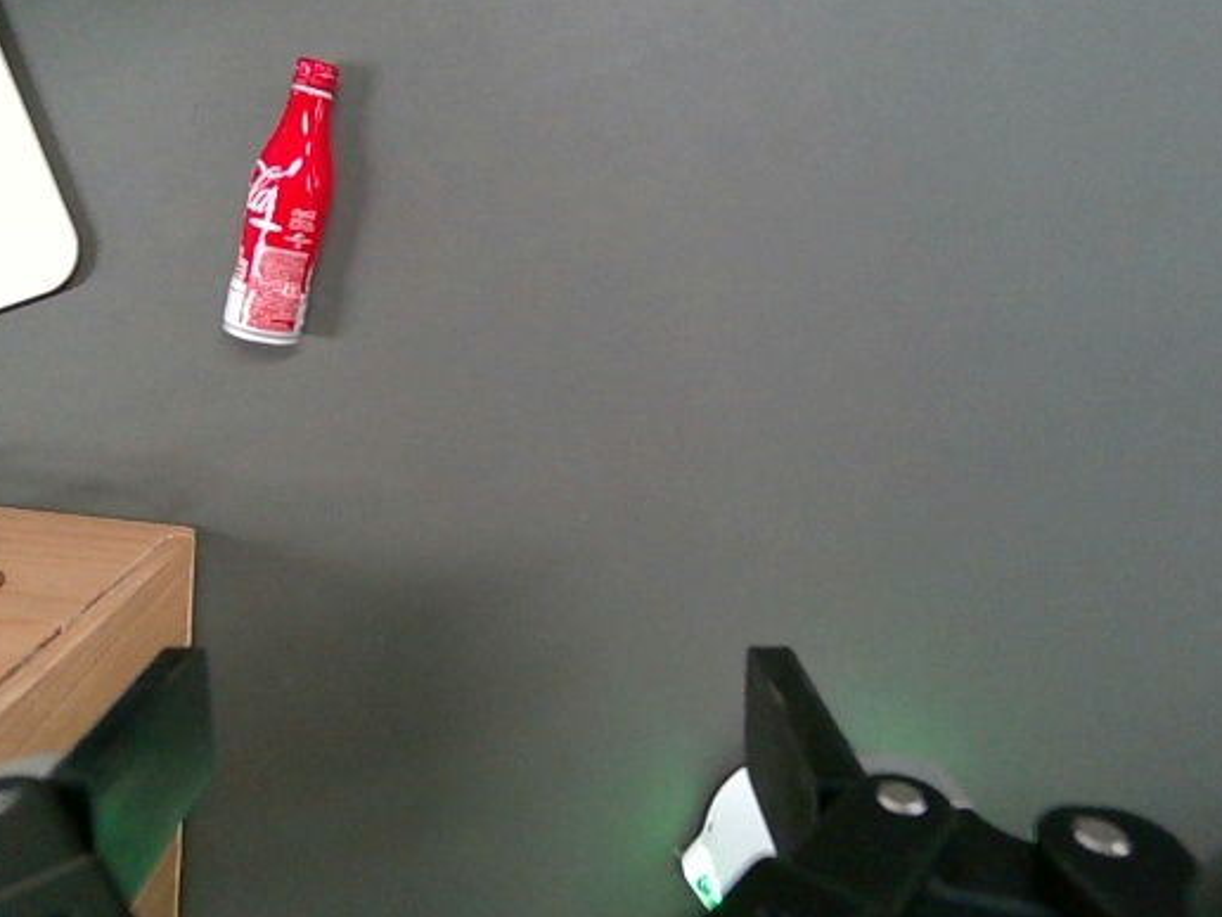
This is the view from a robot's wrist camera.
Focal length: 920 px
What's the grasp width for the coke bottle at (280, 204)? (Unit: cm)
Approximately 5.3cm.
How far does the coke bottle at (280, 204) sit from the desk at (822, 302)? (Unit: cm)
Approximately 37.7cm.
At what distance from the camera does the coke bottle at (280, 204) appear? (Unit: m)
Approximately 0.589m.
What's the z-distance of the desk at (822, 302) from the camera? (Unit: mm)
Approximately 643mm.
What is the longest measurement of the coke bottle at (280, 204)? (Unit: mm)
Approximately 188mm.
